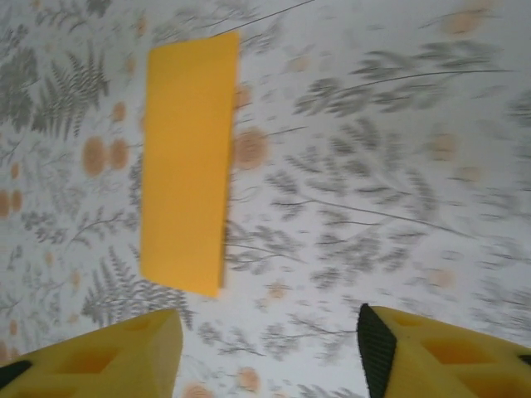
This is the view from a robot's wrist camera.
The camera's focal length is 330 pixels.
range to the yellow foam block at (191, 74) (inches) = 10
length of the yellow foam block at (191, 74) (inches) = 8
